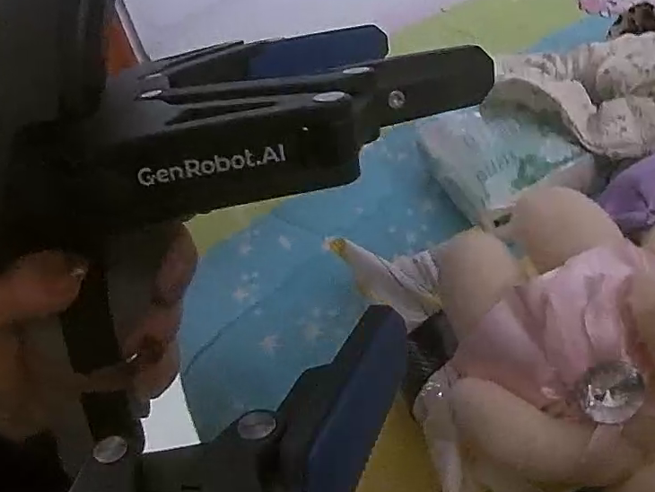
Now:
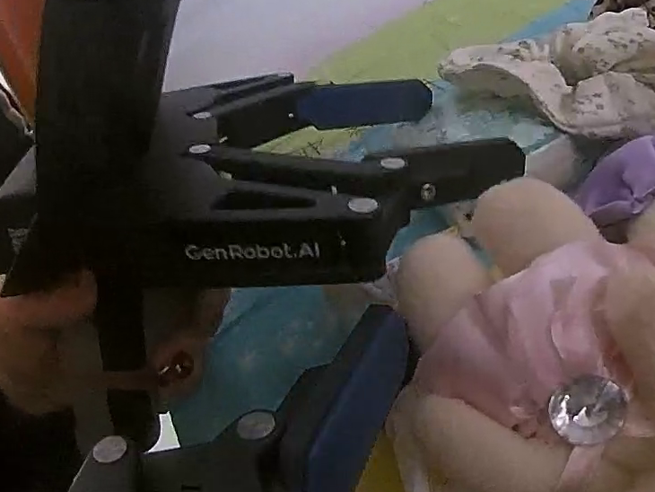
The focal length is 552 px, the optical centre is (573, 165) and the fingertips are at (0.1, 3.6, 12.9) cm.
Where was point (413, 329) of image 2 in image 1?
[450, 318]
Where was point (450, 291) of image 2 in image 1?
[490, 284]
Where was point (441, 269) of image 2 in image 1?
[481, 265]
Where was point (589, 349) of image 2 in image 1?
[616, 337]
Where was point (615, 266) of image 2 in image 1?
[638, 266]
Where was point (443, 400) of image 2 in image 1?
[478, 383]
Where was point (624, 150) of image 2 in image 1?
[640, 165]
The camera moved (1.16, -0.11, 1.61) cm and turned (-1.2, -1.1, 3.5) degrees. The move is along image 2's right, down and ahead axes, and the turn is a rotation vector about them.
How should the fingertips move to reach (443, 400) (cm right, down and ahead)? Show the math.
Same point in image 1: (478, 383)
Lens distortion: too large to triangulate
Estimated depth ~ 11.1 cm
Right of the camera ~ -2.9 cm
Down from the camera ~ 5.2 cm
Offset = (right, down, depth) - fingertips = (-2.9, 5.2, 11.1) - (0.1, 3.6, 12.9) = (-3.0, 1.6, -1.8) cm
Is that point where the fingertips would close? maybe
